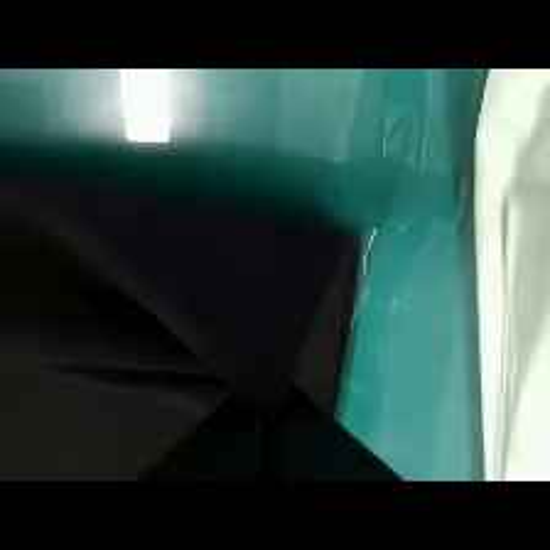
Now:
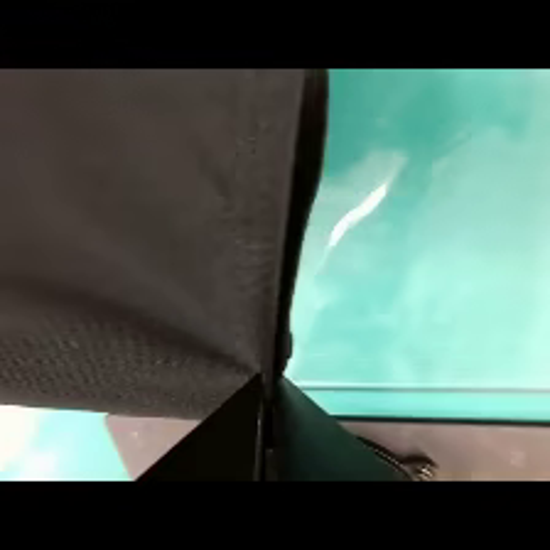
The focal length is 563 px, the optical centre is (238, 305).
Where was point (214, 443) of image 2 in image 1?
on the gripper
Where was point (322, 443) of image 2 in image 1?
on the gripper
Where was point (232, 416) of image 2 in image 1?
on the gripper
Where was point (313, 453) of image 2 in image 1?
on the gripper
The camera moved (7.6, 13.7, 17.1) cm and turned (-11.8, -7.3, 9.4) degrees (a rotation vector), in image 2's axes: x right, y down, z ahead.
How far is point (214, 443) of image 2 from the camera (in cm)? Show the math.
Match in image 1: it moves with the camera, so can't triangulate
Estimated depth ≈ 11.8 cm
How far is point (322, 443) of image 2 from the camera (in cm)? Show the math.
Match in image 1: it moves with the camera, so can't triangulate
Estimated depth ≈ 11.7 cm
